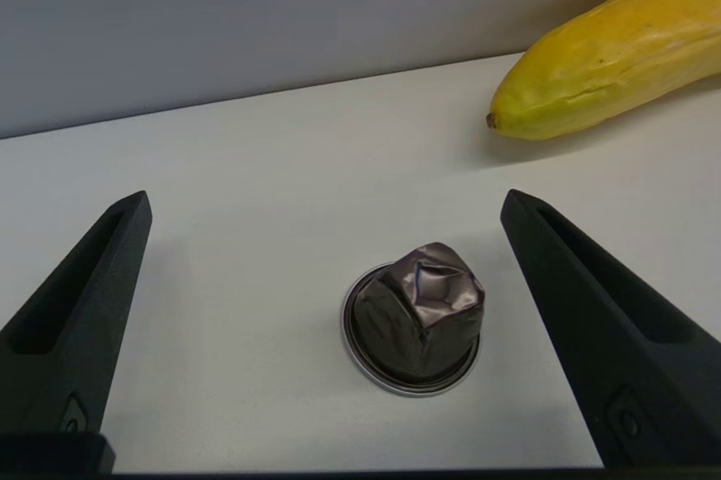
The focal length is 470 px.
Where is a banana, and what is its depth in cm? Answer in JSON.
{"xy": [664, 37], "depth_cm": 13.6}
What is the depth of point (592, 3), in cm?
17.8
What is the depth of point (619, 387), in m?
0.076
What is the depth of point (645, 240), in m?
0.145
